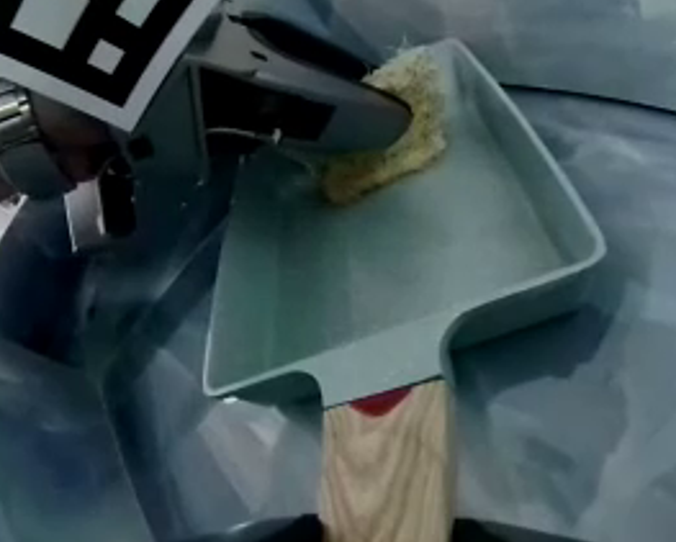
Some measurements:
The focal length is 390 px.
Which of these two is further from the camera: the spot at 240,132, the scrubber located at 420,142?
The scrubber located at 420,142.

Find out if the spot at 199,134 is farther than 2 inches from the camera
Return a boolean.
True

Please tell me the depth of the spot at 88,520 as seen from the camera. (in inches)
6.1 inches.

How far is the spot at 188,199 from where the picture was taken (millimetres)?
296 millimetres.

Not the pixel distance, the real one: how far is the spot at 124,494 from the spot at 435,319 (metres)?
0.202 metres.

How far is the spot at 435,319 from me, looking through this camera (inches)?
4.6 inches.

